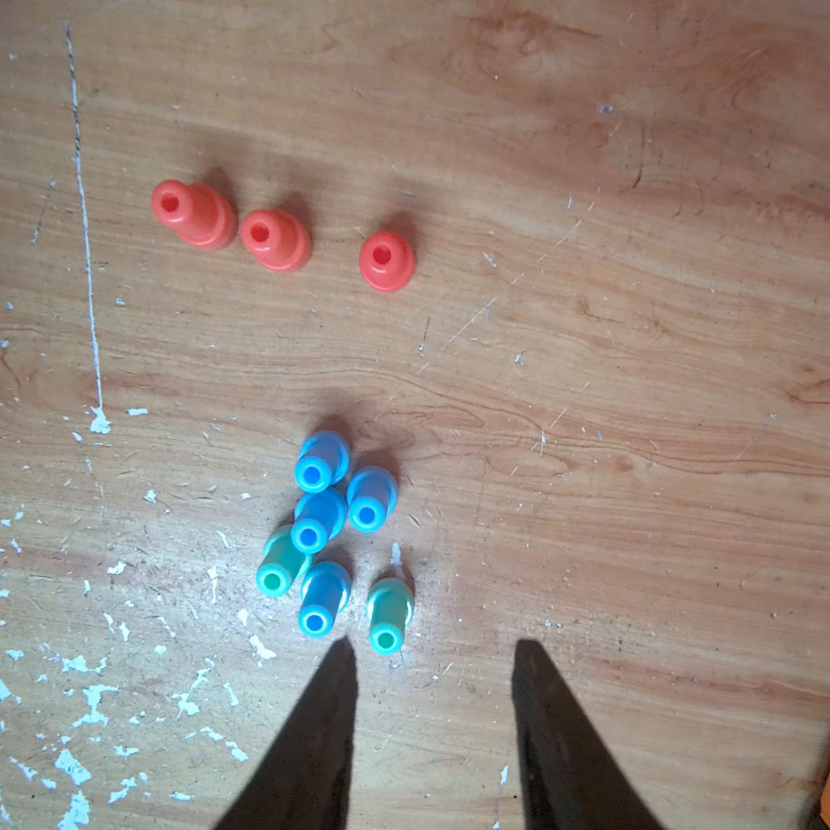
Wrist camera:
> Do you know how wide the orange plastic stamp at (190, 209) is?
1.0in
